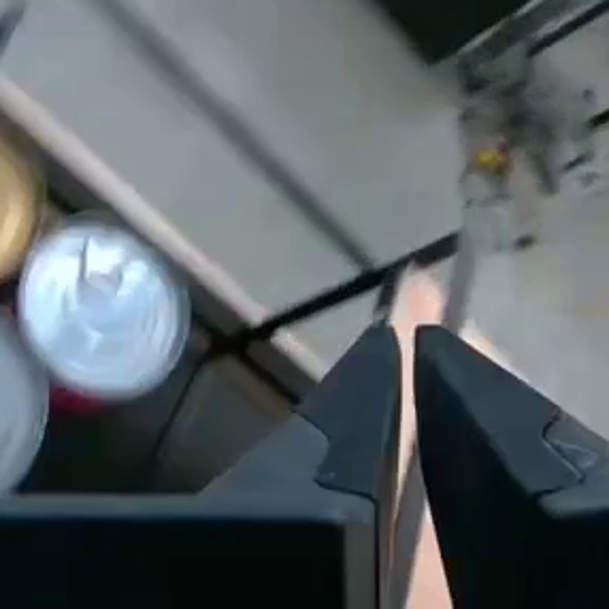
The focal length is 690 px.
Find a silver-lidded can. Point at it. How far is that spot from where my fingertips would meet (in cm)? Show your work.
Where the fingertips would meet: at (408, 353), depth ≈ 11.0 cm
Silver-lidded can: at (105, 311), depth ≈ 31.8 cm
Ahead = object depth - fingertip depth = 31.8 - 11.0 = 20.8 cm
Right of the fingertips ≈ -12.0 cm
Down from the fingertips ≈ 1.8 cm
Total distance = √(ahead² + right² + down²) = √(20.8² + (-12.0)² + 1.8²) = 24.1 cm
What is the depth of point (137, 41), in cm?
162.1
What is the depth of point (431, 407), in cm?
8.8
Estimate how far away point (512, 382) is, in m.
0.083
